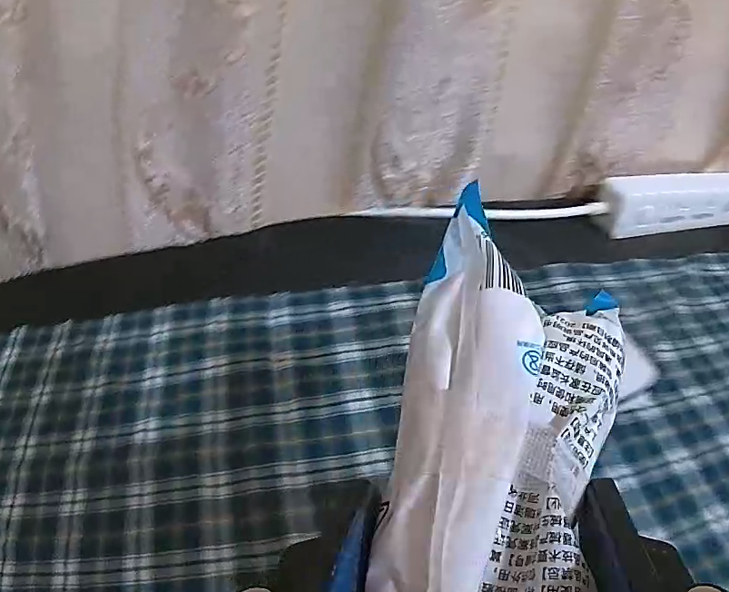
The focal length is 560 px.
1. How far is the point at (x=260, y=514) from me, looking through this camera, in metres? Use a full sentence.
The range from the camera to the point at (x=260, y=514) is 0.236 metres.
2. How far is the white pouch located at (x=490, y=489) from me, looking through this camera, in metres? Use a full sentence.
The range from the camera to the white pouch located at (x=490, y=489) is 0.094 metres.
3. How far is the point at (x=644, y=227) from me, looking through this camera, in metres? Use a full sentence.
The range from the camera to the point at (x=644, y=227) is 0.429 metres.
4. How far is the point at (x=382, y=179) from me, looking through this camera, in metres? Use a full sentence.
The range from the camera to the point at (x=382, y=179) is 0.409 metres.
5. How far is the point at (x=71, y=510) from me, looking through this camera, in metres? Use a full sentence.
The range from the camera to the point at (x=71, y=510) is 0.236 metres.
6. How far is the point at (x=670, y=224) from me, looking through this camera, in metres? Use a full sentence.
The range from the camera to the point at (x=670, y=224) is 0.436 metres.
